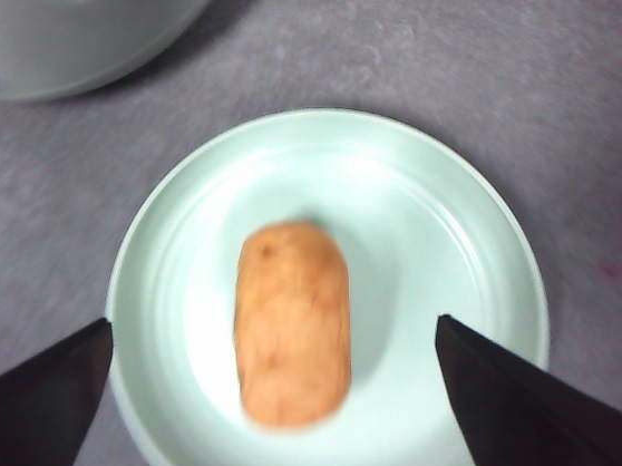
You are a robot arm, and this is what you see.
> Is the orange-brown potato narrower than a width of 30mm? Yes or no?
no
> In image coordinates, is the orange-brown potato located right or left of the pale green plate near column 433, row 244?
left
